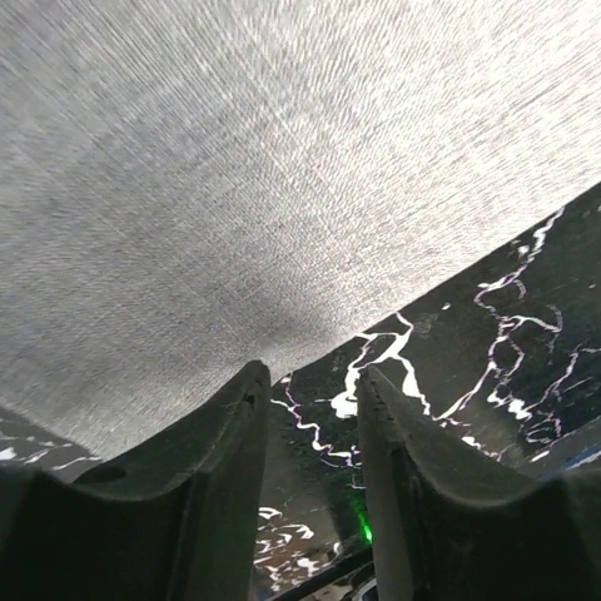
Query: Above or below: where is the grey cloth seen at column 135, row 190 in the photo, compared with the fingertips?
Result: In the photo, the grey cloth seen at column 135, row 190 is above the fingertips.
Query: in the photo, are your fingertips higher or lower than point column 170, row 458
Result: The fingertips are higher in the photo.
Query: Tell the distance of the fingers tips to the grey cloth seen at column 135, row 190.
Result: Around 7 cm to the grey cloth seen at column 135, row 190.
